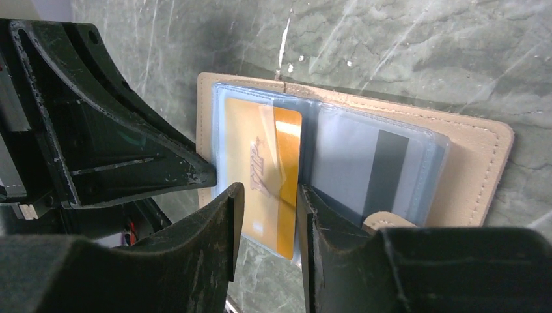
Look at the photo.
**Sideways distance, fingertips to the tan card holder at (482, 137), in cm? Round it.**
Close to 7 cm to the right.

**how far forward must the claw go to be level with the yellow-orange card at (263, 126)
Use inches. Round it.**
About 1 in along the axis.

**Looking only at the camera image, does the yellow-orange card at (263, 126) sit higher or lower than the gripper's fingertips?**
In the camera image, the yellow-orange card at (263, 126) appears higher than the gripper's fingertips.

